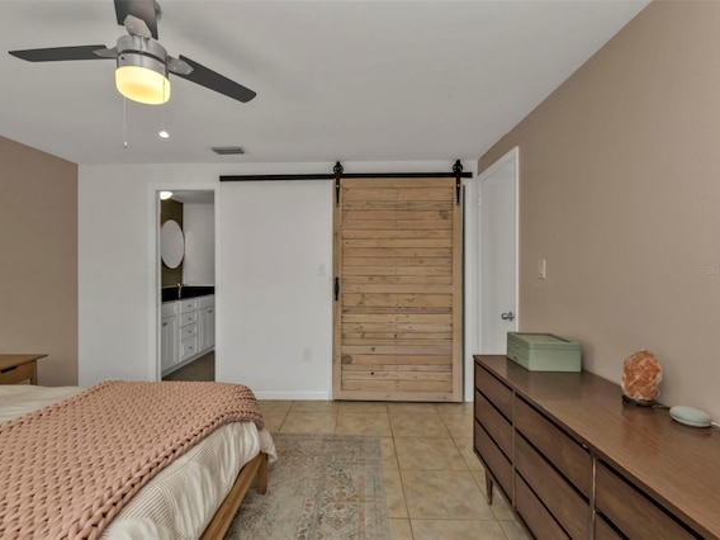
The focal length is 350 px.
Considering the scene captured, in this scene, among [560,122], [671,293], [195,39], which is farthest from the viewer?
[560,122]

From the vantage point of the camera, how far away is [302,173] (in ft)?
11.3

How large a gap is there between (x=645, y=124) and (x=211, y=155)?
316 cm

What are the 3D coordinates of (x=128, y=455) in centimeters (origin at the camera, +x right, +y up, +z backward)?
(-82, -66, -120)

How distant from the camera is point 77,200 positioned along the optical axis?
11.3 ft

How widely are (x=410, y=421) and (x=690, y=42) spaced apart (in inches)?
112

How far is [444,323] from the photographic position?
11.2 feet

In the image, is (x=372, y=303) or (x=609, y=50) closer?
(x=609, y=50)

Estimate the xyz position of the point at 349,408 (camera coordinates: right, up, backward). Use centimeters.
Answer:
(-11, -131, -327)

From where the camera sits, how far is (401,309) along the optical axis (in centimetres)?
341

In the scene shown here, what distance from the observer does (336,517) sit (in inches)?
72.3

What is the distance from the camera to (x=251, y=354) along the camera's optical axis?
3.47 meters

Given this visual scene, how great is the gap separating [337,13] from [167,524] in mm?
1958

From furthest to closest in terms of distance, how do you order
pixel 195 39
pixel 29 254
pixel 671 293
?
1. pixel 29 254
2. pixel 195 39
3. pixel 671 293

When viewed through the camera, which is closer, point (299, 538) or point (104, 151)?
point (299, 538)

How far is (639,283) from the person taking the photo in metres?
1.46

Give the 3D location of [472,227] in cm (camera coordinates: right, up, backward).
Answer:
(110, 42, -344)

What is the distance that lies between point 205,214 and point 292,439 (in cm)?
387

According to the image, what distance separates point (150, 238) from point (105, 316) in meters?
0.93

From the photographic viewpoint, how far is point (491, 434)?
6.12 feet

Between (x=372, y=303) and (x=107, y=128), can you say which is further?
(x=372, y=303)

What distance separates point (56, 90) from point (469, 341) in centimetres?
369

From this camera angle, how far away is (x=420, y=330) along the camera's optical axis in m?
3.41
